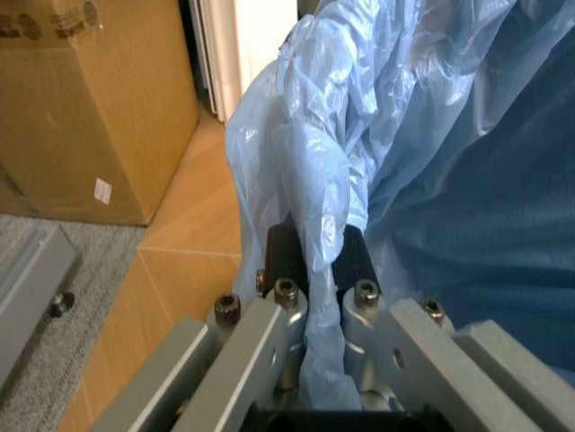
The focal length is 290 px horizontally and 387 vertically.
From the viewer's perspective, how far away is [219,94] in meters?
0.77

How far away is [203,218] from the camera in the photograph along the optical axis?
25.13 inches

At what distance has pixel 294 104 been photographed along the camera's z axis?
0.11 meters

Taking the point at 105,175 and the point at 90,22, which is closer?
the point at 90,22

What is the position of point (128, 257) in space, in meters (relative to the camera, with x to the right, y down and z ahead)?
(-0.316, 0.060, 0.584)

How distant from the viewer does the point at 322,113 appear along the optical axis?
10.8cm

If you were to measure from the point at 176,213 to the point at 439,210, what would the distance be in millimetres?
551

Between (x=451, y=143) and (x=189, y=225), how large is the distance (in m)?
0.54

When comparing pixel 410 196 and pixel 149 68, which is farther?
pixel 149 68

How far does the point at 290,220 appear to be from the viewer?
12.1 cm

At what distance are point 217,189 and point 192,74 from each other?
0.30m

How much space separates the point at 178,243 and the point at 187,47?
15.88 inches

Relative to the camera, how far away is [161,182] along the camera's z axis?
2.170ft

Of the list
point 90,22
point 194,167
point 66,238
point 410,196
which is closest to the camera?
point 410,196

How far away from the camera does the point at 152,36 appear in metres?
0.59

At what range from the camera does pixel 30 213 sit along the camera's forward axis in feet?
2.08

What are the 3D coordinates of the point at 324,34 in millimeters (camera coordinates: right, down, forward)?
(15, -54, 115)

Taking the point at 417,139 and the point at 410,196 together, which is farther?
the point at 410,196

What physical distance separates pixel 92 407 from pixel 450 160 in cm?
51.8

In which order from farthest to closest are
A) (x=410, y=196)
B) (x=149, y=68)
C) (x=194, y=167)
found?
(x=194, y=167) → (x=149, y=68) → (x=410, y=196)

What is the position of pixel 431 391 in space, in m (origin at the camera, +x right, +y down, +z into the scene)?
(0.034, 0.030, 0.067)

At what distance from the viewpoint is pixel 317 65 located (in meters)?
0.11

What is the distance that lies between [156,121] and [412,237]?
0.56 metres
